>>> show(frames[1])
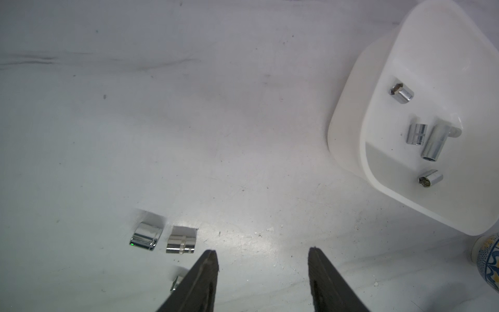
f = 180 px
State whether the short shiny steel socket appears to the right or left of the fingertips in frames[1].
right
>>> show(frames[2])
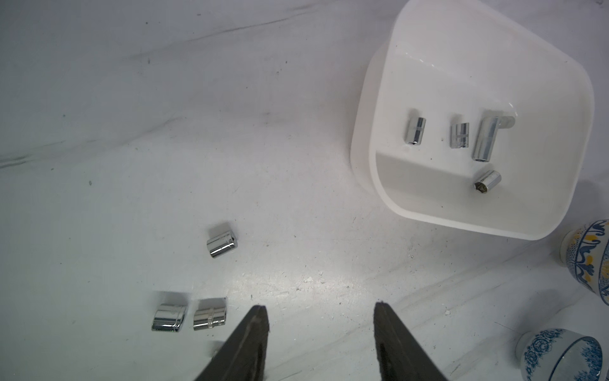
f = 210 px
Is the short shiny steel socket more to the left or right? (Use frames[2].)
right
